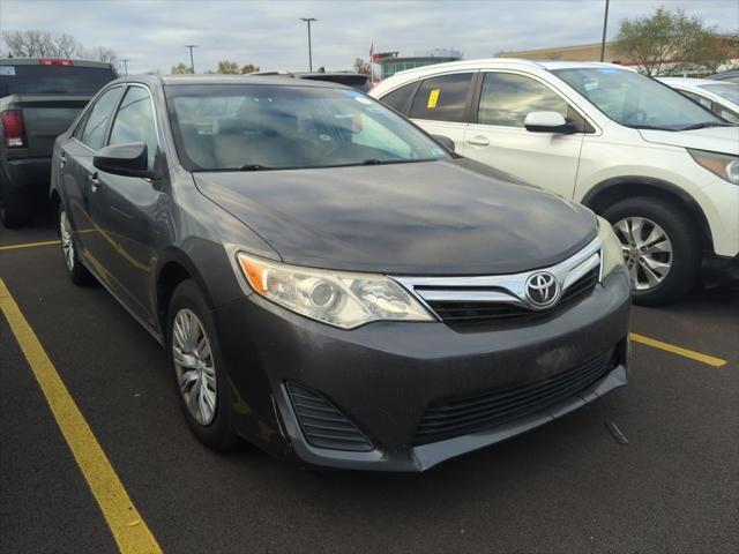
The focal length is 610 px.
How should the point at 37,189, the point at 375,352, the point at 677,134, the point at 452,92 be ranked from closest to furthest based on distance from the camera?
the point at 375,352
the point at 677,134
the point at 452,92
the point at 37,189

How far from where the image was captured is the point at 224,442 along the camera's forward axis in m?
2.46

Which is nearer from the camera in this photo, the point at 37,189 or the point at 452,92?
the point at 452,92

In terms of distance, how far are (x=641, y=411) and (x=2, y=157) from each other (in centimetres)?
663

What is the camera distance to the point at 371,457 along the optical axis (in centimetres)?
200

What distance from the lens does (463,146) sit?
543cm

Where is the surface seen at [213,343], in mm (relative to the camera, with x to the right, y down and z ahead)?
(-580, 246, 2279)

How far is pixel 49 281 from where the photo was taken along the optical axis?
509cm

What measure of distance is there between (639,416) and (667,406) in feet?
0.66

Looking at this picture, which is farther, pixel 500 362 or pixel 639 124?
pixel 639 124

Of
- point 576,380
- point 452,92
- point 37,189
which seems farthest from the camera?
point 37,189

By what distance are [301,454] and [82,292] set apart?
136 inches

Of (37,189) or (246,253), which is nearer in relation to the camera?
(246,253)

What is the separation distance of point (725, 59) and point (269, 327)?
47278mm

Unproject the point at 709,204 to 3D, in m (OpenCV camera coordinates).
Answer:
(2.21, -0.47, 4.00)

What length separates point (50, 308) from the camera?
14.5ft

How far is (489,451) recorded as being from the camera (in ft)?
8.51

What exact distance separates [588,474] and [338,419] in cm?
112

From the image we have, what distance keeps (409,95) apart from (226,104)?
122 inches

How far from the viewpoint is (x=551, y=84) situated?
16.1 ft

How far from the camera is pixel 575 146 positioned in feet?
15.3

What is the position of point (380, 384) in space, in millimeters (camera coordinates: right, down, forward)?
(35, 341, 1943)

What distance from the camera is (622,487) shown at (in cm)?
237
